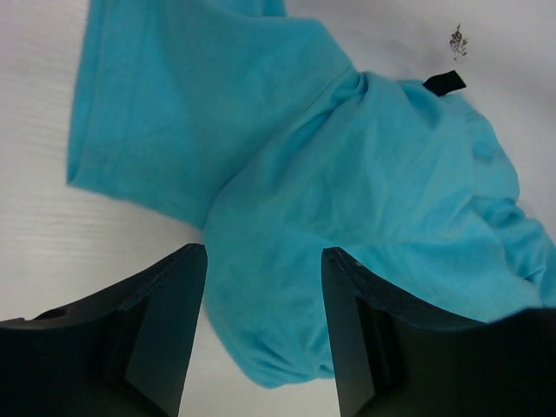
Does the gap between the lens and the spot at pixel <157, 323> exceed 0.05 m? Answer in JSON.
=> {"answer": true}
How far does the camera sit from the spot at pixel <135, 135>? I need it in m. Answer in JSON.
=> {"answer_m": 0.182}
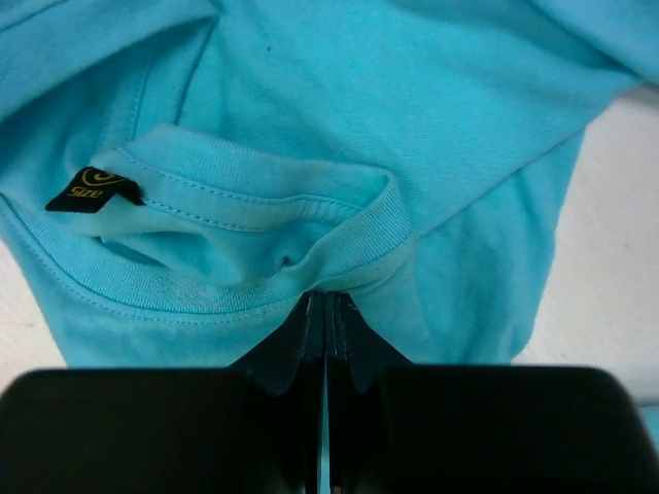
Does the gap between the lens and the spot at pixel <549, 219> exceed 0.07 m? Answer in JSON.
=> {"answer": true}
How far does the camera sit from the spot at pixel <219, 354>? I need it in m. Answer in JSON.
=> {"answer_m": 0.147}
